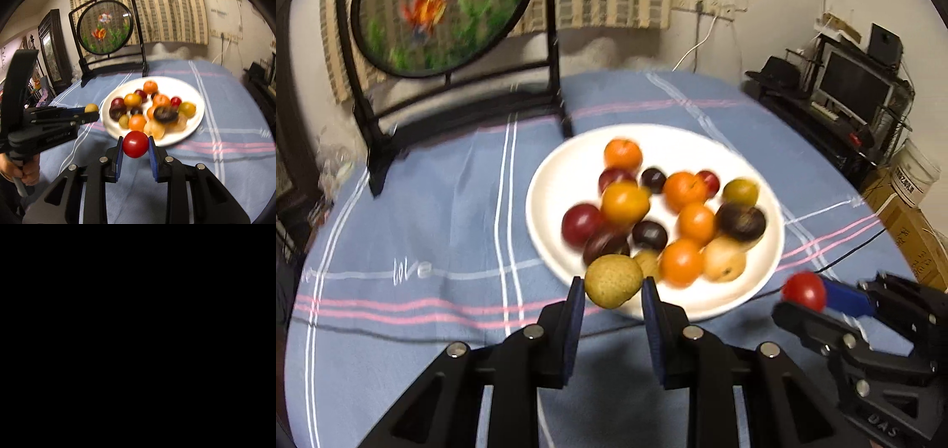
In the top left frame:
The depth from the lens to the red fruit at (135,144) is 10 cm.
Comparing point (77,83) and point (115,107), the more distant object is point (77,83).
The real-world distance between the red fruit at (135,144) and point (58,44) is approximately 171 cm.
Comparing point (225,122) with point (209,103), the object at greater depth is point (209,103).
